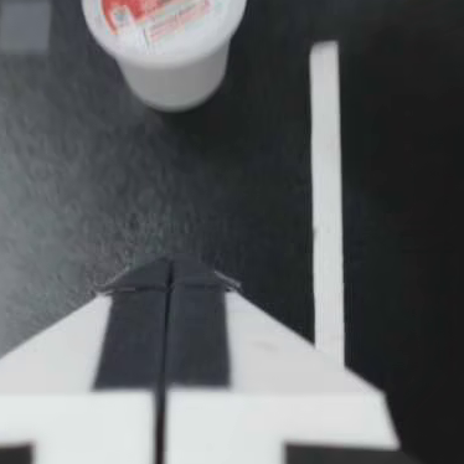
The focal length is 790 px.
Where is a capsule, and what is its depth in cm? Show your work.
Pixel: (165, 24)
Edges: (96, 43), (230, 43)
Size in the image = 230 − 96 = 134 px
Actual size ≈ 4.0 cm
Depth = focal length × actual size / size in the image = 790 × 4.0 / 134 = 23.6 cm
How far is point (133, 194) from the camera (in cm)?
26.5
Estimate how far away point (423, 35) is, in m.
0.27
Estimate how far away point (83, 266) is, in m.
0.26
